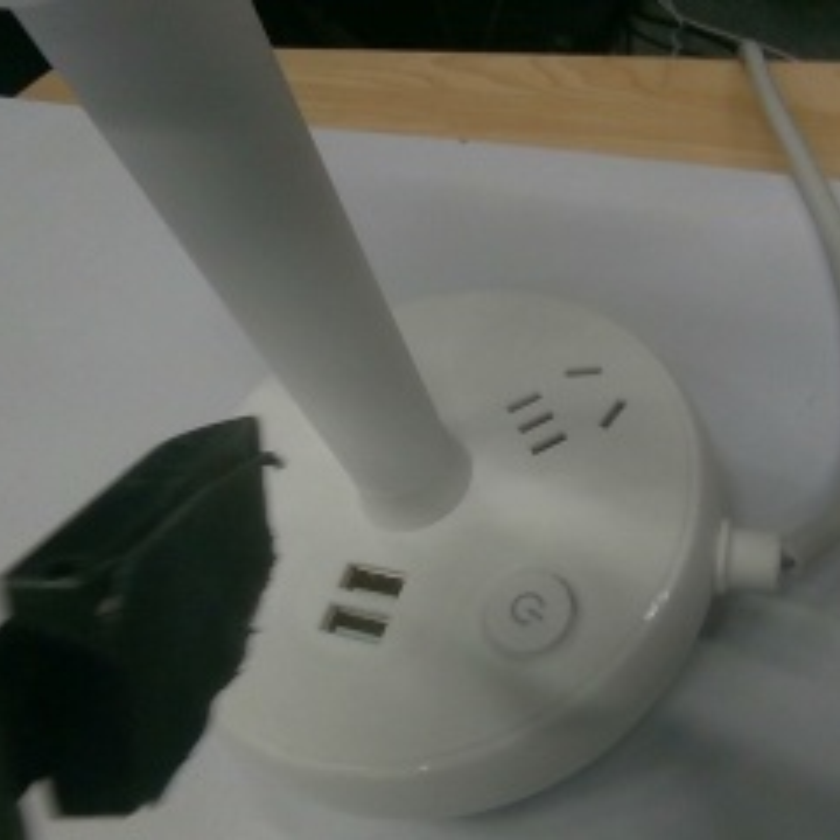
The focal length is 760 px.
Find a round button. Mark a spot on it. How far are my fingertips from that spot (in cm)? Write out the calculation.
Where the fingertips would meet: at (558, 478), depth ≈ 11.2 cm
Round button: at (530, 603), depth ≈ 13.2 cm
Ahead = object depth − fingertip depth = 13.2 − 11.2 = 2.0 cm
Right of the fingertips ≈ -0.3 cm
Down from the fingertips ≈ 2.3 cm
Straight-line distance = √(ahead² + right² + down²) = √(2.0² + (-0.3)² + 2.3²) = 3.1 cm
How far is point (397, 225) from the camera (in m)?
0.266
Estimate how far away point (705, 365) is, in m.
0.195
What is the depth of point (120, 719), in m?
0.063
